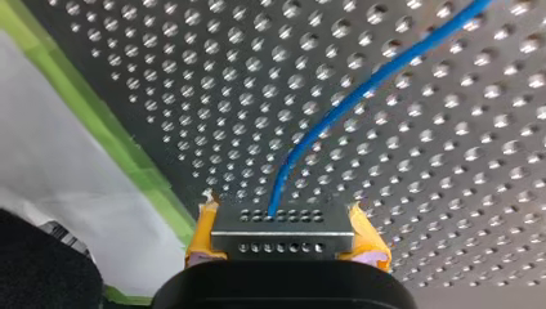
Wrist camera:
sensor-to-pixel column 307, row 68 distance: 0.229 meters.
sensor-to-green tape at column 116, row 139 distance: 0.337 meters.
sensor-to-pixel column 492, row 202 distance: 0.249 meters.
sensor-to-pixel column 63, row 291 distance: 0.569 meters.
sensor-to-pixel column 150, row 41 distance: 0.255 meters.
